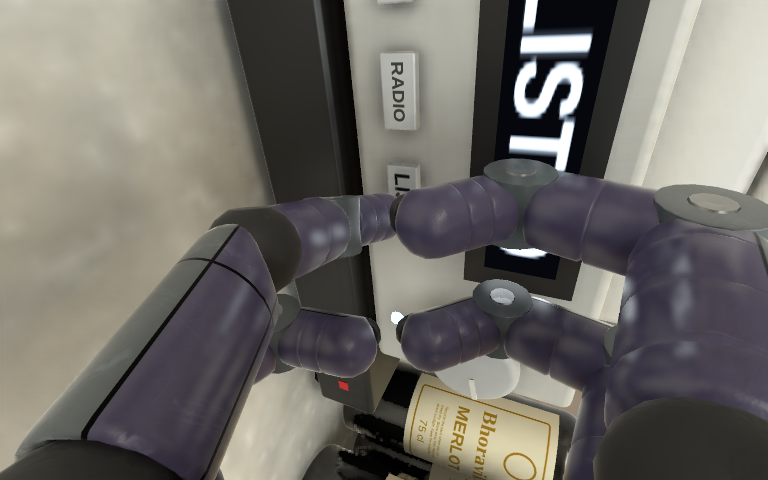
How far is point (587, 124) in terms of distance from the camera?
0.414ft

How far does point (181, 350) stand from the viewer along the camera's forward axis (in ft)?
0.176

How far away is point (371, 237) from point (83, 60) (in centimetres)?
10.5

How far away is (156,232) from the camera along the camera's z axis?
14.9cm

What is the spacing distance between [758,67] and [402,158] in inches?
5.18

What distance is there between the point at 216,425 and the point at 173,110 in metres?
0.135

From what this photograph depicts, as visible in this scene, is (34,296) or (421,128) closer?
(34,296)

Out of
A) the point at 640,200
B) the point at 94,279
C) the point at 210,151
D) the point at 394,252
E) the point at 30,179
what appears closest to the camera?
the point at 640,200

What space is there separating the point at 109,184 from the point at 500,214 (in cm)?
12.9

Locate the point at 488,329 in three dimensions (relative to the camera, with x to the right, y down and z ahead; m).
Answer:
(0.033, 0.028, 0.118)

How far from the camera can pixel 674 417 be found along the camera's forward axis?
4.1 cm

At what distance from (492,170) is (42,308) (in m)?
0.142

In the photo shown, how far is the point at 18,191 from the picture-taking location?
0.353 ft

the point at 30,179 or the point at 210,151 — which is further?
the point at 210,151

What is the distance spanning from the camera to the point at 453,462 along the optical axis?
0.307 metres

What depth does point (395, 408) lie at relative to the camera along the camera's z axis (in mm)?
324

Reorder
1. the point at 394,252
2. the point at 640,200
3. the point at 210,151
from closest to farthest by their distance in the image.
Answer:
the point at 640,200 → the point at 210,151 → the point at 394,252

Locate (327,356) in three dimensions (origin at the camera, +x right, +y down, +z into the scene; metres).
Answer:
(-0.017, 0.036, 0.115)

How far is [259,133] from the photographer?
0.592 feet

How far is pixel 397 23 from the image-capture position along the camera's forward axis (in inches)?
5.32

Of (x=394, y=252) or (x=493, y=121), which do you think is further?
(x=394, y=252)

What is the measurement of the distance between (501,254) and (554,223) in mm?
75

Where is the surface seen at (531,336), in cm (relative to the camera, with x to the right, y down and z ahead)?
(4.4, 2.9, 11.4)
